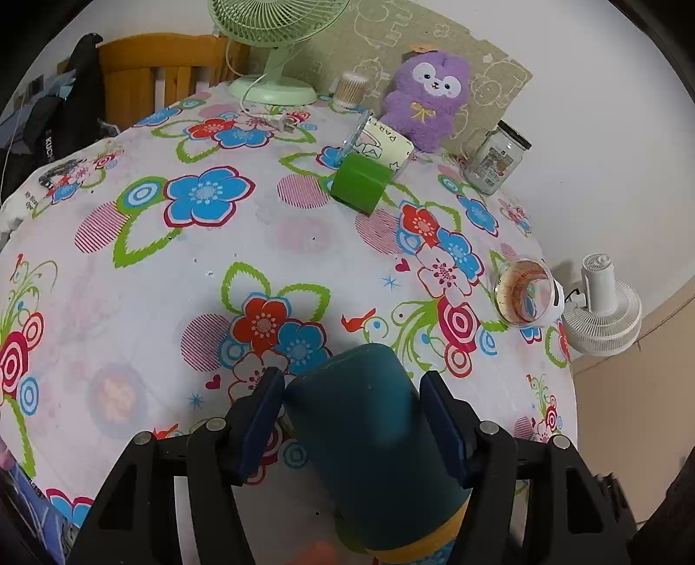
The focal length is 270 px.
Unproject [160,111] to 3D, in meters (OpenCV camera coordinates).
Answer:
(-0.297, -0.301, 0.253)

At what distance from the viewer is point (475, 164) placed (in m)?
0.396

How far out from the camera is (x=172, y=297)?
0.150 meters

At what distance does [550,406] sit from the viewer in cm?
22.2

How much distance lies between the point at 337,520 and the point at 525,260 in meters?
0.282

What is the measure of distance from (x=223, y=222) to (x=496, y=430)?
0.728 feet

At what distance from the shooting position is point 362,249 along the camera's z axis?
23.1 cm

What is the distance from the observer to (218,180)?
21.5cm

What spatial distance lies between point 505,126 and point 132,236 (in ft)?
1.737

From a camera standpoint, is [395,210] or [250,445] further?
[395,210]

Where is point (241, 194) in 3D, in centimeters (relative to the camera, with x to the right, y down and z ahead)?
(-9.9, -10.0, 21.5)

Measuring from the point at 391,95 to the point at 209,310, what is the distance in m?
0.466

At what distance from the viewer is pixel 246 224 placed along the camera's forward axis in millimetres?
200

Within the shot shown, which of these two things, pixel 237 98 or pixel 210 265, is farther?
pixel 237 98

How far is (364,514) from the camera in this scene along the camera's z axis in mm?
86

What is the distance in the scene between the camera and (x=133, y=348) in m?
0.124

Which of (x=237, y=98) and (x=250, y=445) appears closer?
(x=250, y=445)

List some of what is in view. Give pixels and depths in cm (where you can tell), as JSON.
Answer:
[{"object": "white cup", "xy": [528, 296], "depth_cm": 30.2}, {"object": "dark teal cup", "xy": [374, 443], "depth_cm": 9.6}, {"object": "printed cup", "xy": [382, 144], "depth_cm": 25.4}, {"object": "white fan", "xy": [602, 309]}, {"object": "green cup", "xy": [361, 183], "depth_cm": 22.5}, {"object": "green fan", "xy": [274, 44]}]
